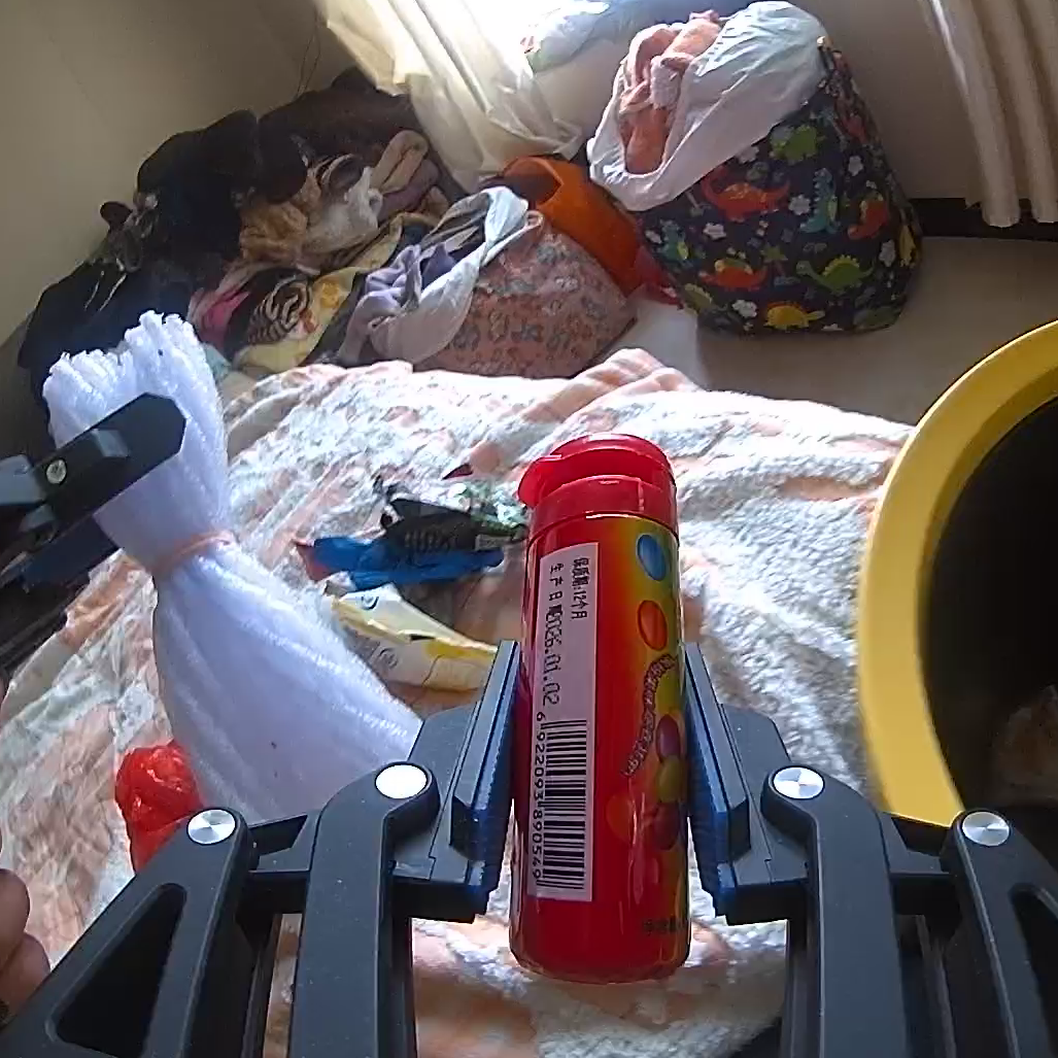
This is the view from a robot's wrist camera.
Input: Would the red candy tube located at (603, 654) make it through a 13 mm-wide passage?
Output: no
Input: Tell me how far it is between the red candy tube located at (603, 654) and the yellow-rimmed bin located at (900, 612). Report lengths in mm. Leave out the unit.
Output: 105
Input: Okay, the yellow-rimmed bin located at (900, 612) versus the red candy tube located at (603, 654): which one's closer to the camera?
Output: red candy tube
